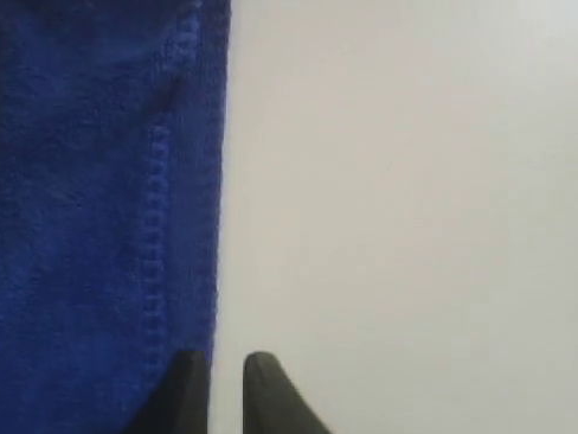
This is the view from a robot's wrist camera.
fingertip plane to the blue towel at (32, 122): 5.8 centimeters
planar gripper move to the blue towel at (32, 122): left: 5.0 centimeters, then up: 4.7 centimeters
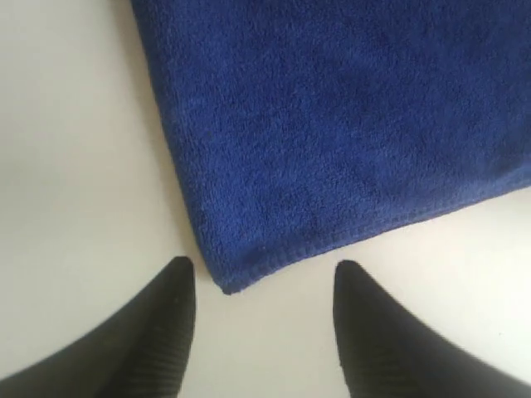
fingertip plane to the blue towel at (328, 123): 7.2 centimeters
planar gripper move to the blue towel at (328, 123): right: 2.9 centimeters, then up: 3.4 centimeters
